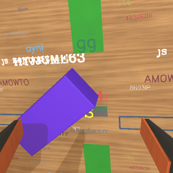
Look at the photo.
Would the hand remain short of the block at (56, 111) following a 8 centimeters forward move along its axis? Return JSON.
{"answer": false}
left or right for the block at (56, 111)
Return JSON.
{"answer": "left"}
